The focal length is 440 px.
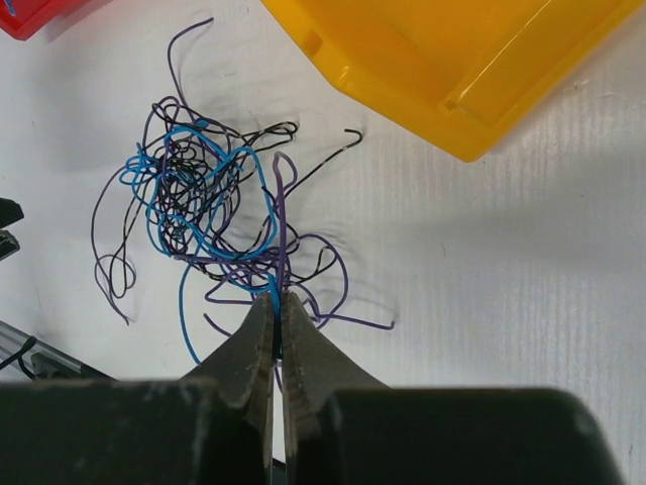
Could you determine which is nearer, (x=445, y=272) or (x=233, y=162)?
(x=445, y=272)

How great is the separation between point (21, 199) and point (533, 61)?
0.540m

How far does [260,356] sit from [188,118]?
24.8 centimetres

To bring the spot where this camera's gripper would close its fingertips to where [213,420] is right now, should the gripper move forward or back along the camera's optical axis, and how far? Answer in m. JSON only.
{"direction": "back", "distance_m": 0.115}

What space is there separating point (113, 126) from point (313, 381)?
1.123 feet

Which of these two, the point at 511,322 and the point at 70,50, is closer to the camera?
the point at 511,322

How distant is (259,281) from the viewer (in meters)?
0.287

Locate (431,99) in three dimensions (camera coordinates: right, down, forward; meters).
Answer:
(0.036, -0.049, 0.153)

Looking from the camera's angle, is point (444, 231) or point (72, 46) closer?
point (444, 231)

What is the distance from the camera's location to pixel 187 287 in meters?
0.334

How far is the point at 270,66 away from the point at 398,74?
121mm

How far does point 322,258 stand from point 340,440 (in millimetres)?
226

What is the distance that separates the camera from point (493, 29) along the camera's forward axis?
18.3 centimetres

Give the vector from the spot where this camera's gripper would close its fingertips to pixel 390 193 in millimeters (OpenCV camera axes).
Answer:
(50, -43, 76)

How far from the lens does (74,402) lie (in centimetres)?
3.0

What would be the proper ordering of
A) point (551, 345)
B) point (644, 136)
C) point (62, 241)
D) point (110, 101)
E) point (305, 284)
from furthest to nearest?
1. point (62, 241)
2. point (110, 101)
3. point (305, 284)
4. point (551, 345)
5. point (644, 136)

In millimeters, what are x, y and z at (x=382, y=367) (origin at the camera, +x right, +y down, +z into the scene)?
(32, 70, 249)

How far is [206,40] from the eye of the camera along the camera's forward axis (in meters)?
0.270

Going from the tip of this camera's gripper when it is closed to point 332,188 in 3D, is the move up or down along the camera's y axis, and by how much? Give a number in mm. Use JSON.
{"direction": "up", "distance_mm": 48}

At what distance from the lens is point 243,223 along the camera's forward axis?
28.6 centimetres

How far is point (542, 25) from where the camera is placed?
13.8cm

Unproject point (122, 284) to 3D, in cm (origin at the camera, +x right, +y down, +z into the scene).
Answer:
(-18.9, 3.9, 38.9)

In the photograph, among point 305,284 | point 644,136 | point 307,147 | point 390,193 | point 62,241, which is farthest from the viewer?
point 62,241

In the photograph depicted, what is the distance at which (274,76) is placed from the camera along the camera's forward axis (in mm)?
248

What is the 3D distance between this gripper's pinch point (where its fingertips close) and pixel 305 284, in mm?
120

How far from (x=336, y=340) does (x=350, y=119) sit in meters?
0.127

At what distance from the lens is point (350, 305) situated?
0.252 meters
